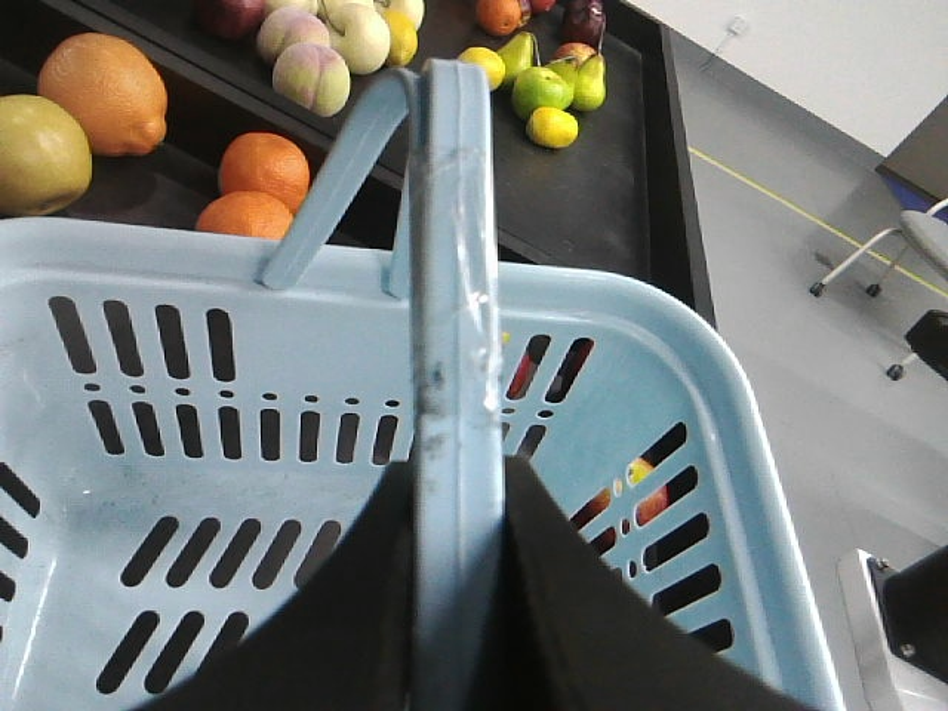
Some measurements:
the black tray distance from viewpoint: 39 inches
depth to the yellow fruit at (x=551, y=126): 39 inches
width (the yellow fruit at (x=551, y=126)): 3 inches
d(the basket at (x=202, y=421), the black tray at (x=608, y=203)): 31 inches
